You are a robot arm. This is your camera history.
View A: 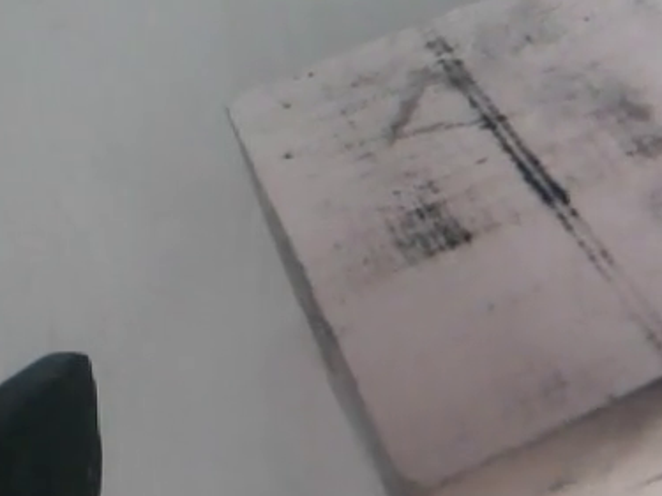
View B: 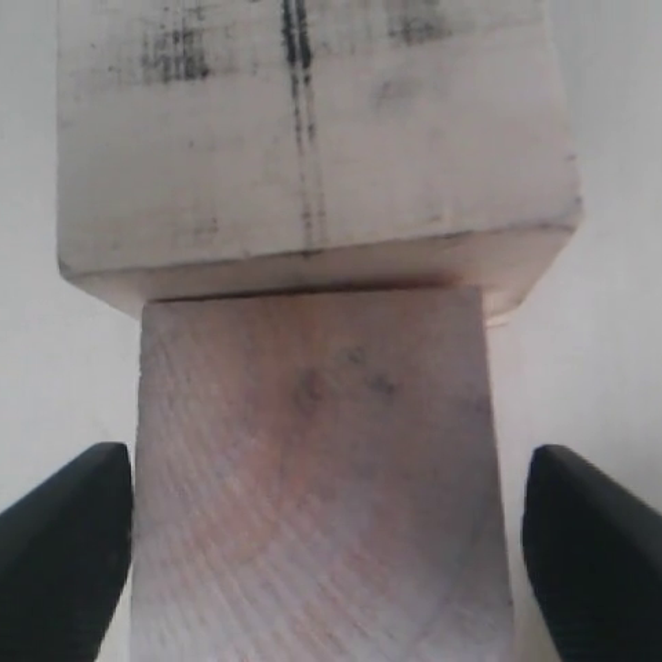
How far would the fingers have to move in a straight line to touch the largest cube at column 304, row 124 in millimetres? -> 63
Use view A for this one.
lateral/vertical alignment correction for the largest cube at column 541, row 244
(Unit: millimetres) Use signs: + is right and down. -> 19, -22
